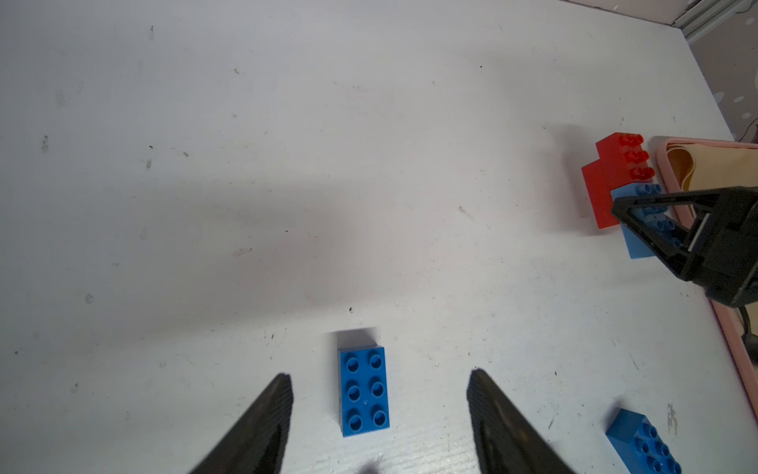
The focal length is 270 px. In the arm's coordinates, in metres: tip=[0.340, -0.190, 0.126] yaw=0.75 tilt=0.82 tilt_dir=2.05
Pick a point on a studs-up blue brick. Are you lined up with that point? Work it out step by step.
Studs-up blue brick: pixel (651, 216)
Spot straight below the gripper: (339, 354)
Gap right in the image ≈ 0.262 m
Gap up in the image ≈ 0.103 m
Image right, in the arm's axes = (cos(yaw), sin(yaw)) = (cos(0.75), sin(0.75)) = (0.732, 0.682)
Image up, in the arm's axes = (-sin(yaw), cos(yaw)) = (-0.682, 0.732)
Move = gap right · image right + gap up · image up = 0.262 · (0.732, 0.682) + 0.103 · (-0.682, 0.732) = (0.122, 0.254) m
New position = tip + move = (0.340, -0.190) + (0.122, 0.254) = (0.462, 0.064) m
Distance to move = √(0.122² + 0.254²) = 0.282 m
Lined up (within 0.02 m)? 0.282 ≥ 0.02, so no
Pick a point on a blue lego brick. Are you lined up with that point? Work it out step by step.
Blue lego brick: pixel (364, 403)
Spot straight below the gripper: (339, 354)
Gap right in the image ≈ 0.018 m
Gap up in the image ≈ -0.028 m
Image right, in the arm's axes = (cos(yaw), sin(yaw)) = (cos(0.75), sin(0.75)) = (0.732, 0.682)
Image up, in the arm's axes = (-sin(yaw), cos(yaw)) = (-0.682, 0.732)
Move = gap right · image right + gap up · image up = 0.018 · (0.732, 0.682) + (-0.028) · (-0.682, 0.732) = (0.032, -0.008) m
New position = tip + move = (0.340, -0.190) + (0.032, -0.008) = (0.372, -0.198) m
Distance to move = √(0.032² + (-0.008)²) = 0.033 m
Lined up (within 0.02 m)? 0.033 ≥ 0.02, so no
